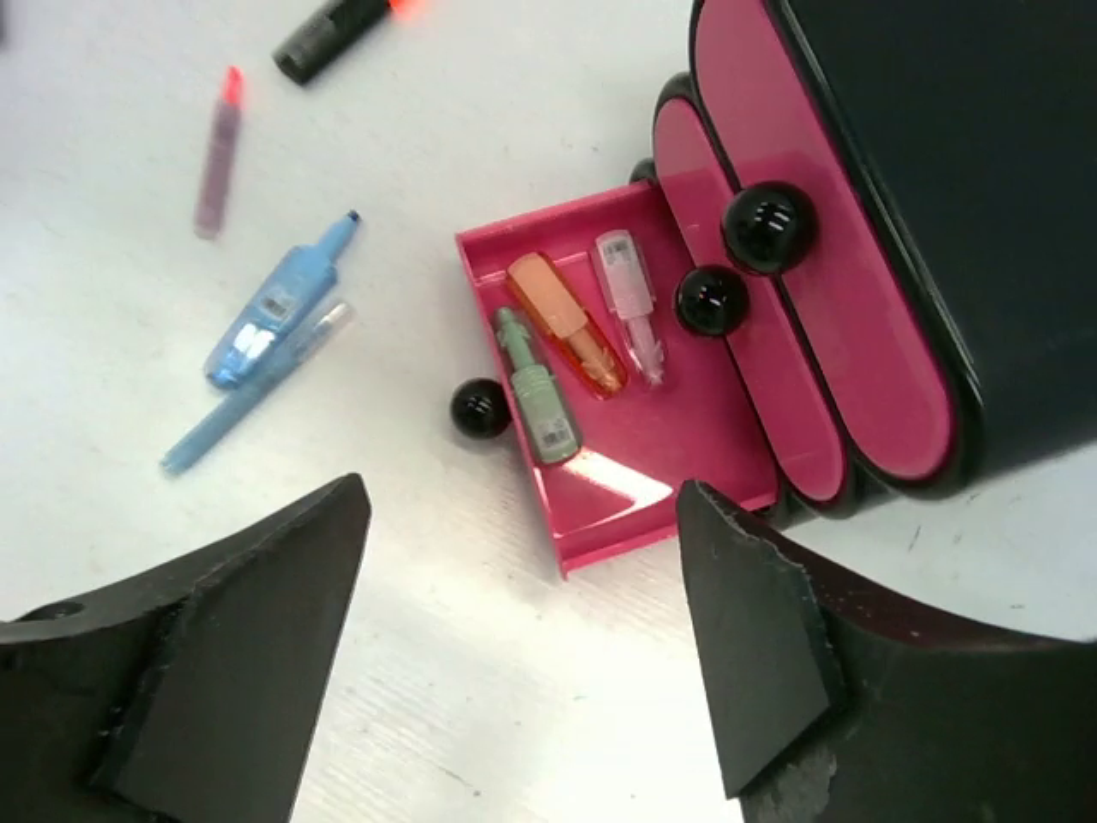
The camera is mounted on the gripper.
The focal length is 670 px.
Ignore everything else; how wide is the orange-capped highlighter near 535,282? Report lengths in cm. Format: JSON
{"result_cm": 2.4}
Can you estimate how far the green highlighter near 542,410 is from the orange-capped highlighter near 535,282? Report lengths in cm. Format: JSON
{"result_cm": 6.8}
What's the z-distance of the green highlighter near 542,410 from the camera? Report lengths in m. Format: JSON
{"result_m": 0.330}
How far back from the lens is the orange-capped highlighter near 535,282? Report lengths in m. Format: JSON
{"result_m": 0.346}
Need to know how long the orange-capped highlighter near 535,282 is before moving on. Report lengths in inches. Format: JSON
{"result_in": 3.4}
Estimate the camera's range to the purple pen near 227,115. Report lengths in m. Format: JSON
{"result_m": 0.372}
